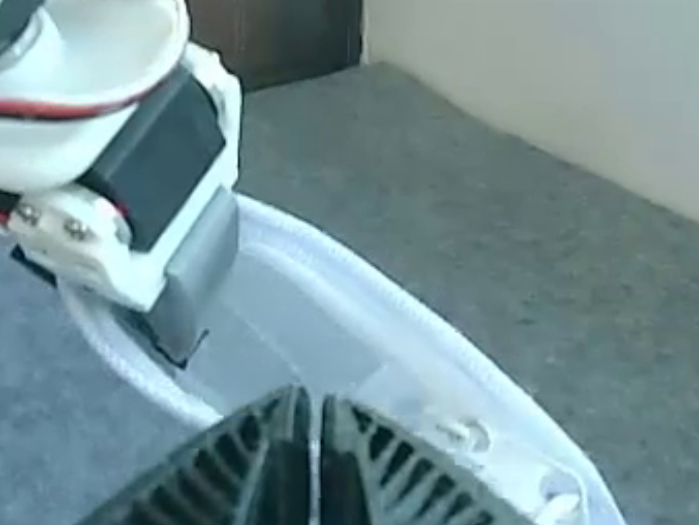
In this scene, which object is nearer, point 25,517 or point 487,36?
point 25,517

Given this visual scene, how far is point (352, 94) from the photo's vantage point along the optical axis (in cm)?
73.3

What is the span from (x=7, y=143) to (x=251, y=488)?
11.4cm

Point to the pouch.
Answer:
[377,337]

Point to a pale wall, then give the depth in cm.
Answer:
(687, 5), 51.8 cm

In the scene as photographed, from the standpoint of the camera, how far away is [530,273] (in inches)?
20.39

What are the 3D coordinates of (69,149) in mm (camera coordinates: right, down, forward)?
(-57, -23, 193)

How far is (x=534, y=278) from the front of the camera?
51.6 cm

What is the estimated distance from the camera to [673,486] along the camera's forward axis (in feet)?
1.264

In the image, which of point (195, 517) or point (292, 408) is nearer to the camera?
point (195, 517)

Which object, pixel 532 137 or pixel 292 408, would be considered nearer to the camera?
pixel 292 408

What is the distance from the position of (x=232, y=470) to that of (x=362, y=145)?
1.817 ft

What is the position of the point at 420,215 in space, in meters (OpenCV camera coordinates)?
(0.044, -0.029, 0.572)

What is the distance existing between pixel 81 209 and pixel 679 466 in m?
0.296

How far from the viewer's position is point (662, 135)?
56.6 centimetres

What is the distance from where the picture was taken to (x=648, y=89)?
563 millimetres

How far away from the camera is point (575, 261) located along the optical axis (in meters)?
0.528

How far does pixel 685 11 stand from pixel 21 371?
40.2 cm

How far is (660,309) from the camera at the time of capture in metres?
0.490
